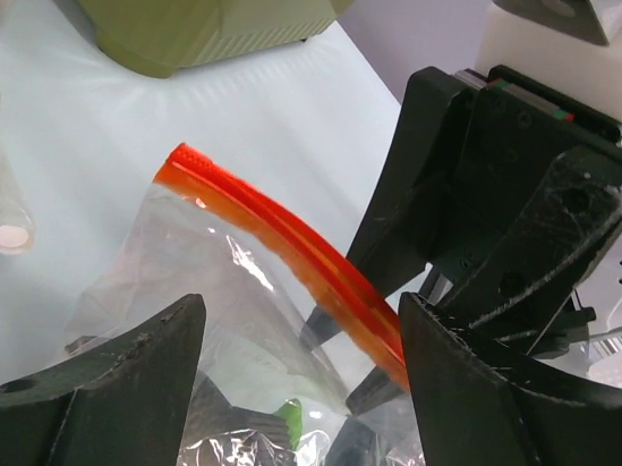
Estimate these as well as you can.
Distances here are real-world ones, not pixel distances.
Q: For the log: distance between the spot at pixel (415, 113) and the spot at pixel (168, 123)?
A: around 27.5 centimeters
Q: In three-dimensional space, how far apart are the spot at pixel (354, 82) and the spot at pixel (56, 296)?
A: around 48.9 centimeters
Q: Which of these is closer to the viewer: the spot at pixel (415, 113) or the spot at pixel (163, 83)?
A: the spot at pixel (415, 113)
